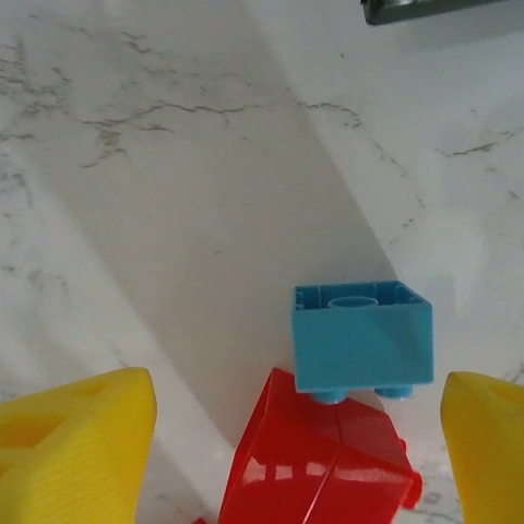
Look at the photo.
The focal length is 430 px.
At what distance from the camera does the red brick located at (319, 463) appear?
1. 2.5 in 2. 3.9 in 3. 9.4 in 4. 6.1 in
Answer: 2. 3.9 in
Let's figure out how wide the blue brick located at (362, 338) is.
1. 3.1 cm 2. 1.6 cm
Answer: 1. 3.1 cm
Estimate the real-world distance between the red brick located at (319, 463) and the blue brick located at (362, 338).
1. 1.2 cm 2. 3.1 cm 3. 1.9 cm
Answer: 2. 3.1 cm
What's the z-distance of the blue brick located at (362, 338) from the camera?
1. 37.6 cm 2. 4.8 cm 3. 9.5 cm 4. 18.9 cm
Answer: 3. 9.5 cm
